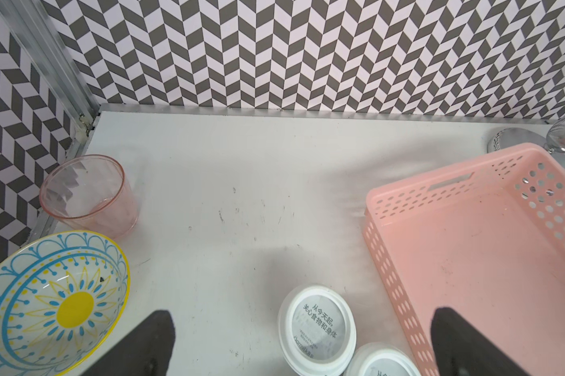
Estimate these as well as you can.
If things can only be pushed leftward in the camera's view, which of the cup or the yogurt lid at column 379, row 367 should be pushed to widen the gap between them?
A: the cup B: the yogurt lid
A
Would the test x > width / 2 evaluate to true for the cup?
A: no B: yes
A
